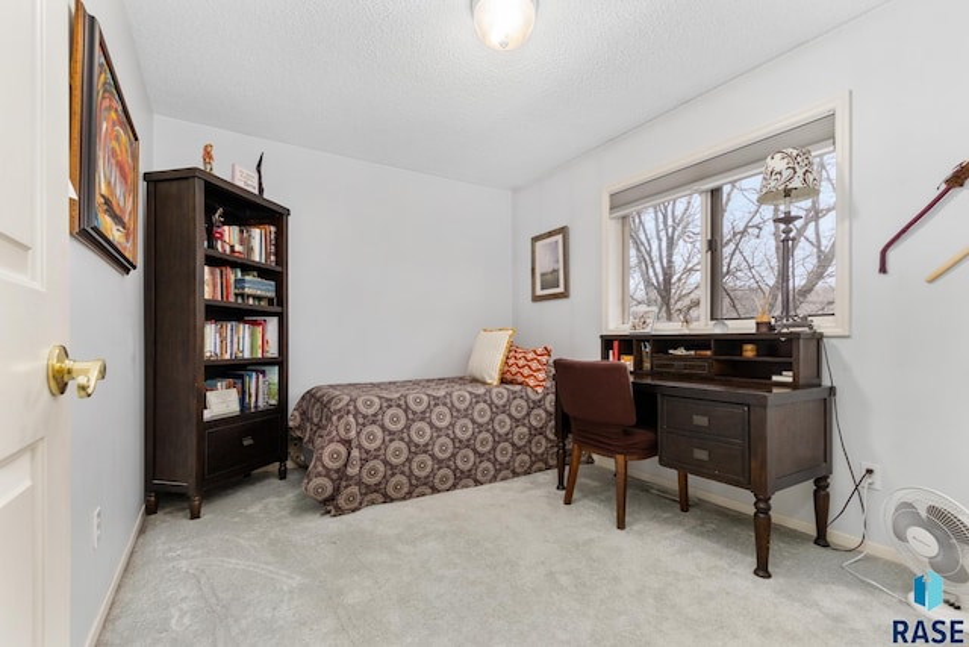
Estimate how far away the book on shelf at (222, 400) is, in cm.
271.7
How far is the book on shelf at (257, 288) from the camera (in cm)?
295.5
